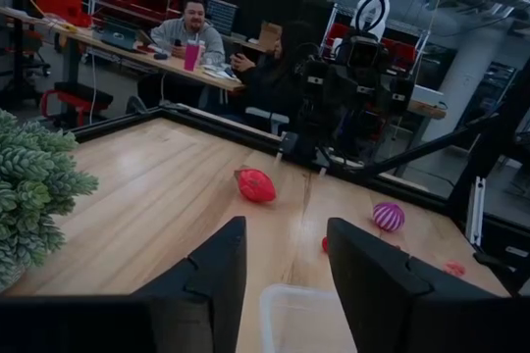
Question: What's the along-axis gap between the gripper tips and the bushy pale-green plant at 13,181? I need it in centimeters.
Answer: 9.9 centimeters.

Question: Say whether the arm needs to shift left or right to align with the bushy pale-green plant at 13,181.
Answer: Left.

